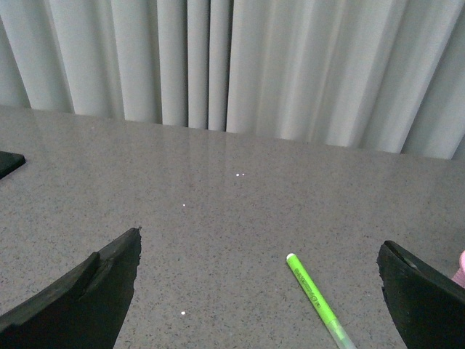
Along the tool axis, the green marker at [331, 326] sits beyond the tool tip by 11.0 cm.
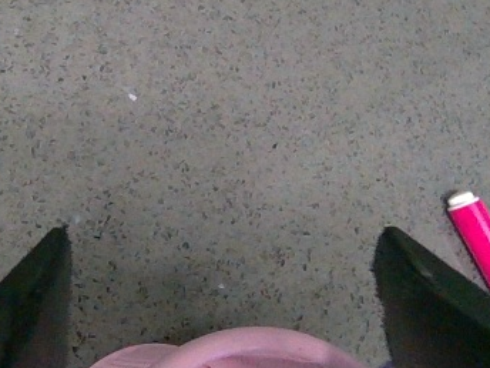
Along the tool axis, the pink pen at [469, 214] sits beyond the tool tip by 13.4 cm.
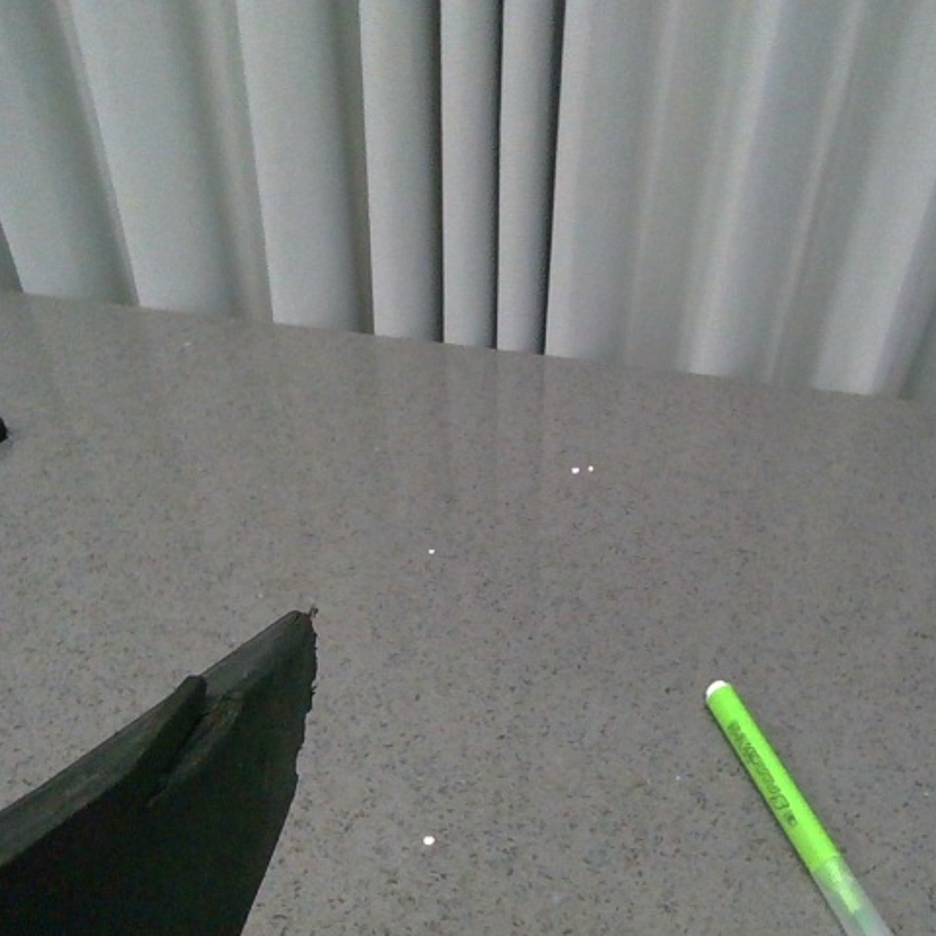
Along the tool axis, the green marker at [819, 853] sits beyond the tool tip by 11.8 cm.
